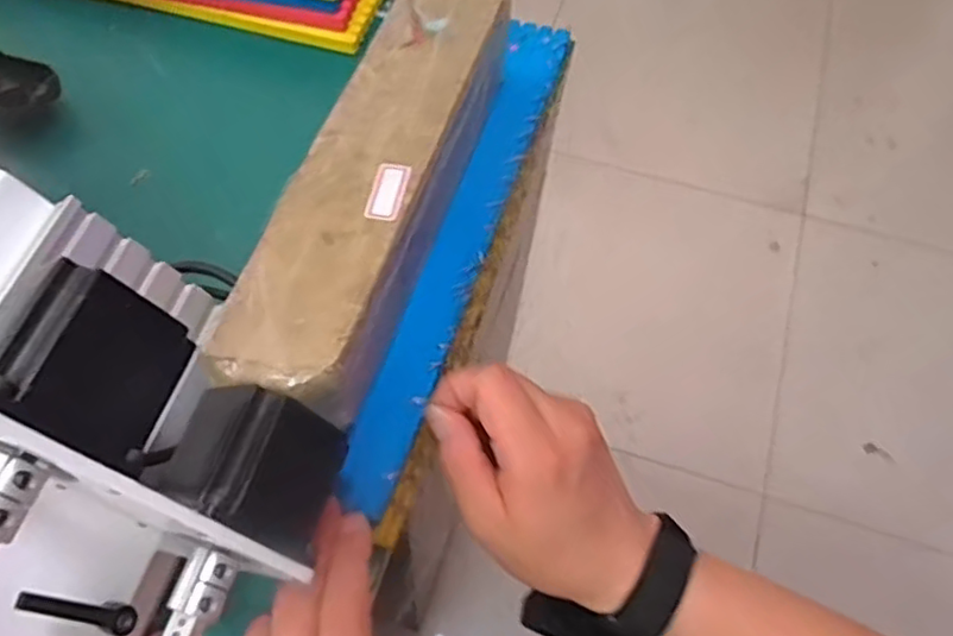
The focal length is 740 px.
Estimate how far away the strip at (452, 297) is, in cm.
41.7
